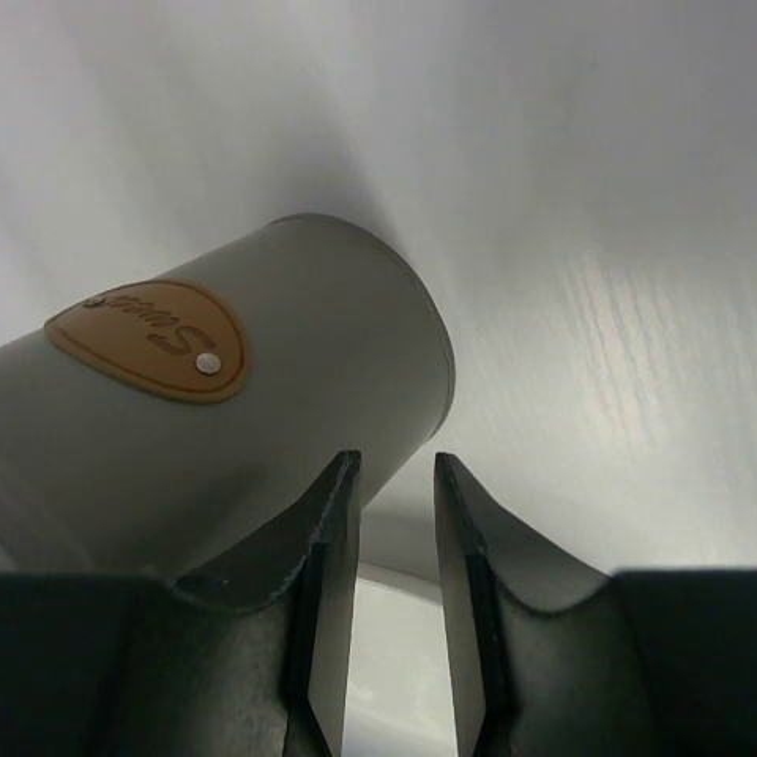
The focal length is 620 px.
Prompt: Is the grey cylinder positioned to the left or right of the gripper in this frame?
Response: Confirmed: left.

